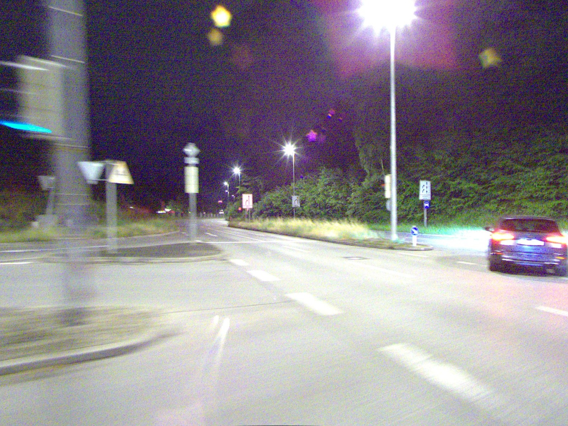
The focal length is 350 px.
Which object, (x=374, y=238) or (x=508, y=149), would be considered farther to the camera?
(x=508, y=149)

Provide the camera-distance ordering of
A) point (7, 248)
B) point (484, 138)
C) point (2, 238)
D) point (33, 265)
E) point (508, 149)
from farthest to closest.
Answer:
1. point (484, 138)
2. point (508, 149)
3. point (2, 238)
4. point (7, 248)
5. point (33, 265)

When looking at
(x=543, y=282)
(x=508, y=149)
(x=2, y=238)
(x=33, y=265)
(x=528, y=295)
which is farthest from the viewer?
(x=508, y=149)

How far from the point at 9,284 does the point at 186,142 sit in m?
9.30

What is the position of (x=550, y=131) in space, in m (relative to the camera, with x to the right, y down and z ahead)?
(18.30, -5.36, 24.25)

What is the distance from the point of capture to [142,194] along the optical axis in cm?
6933

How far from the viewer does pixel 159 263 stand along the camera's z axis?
399 inches

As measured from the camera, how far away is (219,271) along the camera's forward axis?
898cm

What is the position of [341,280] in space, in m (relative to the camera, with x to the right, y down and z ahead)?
(1.33, 1.51, 8.16)

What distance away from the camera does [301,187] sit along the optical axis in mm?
52442

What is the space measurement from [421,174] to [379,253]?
21475 mm

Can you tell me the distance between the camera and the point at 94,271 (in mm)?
8680

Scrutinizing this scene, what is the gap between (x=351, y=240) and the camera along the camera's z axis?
59.3 feet

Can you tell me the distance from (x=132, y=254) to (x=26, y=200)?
66.7 ft

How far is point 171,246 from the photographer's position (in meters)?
13.0

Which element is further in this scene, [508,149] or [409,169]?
[409,169]

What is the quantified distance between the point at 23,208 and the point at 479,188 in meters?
34.1

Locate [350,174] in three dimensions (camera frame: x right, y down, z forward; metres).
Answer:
(7.96, -4.35, 41.83)

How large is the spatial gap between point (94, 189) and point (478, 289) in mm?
47877

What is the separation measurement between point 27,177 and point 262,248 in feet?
84.5

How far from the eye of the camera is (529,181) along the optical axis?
24531 millimetres

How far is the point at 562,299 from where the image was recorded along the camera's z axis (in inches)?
255

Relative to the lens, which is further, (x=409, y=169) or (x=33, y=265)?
(x=409, y=169)
